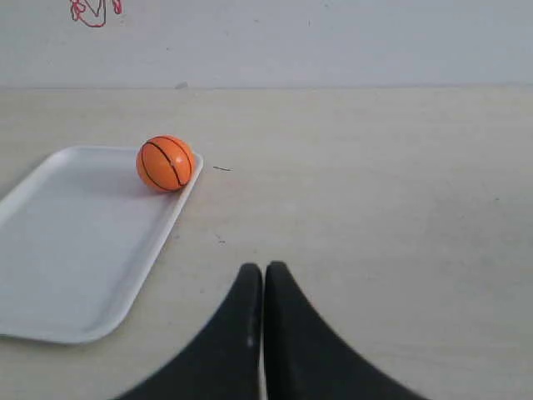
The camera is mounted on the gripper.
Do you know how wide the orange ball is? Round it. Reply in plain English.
Best guess: 0.06 m.
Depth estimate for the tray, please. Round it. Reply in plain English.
Looks like 0.38 m.
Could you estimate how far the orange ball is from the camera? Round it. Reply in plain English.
Close to 0.41 m.
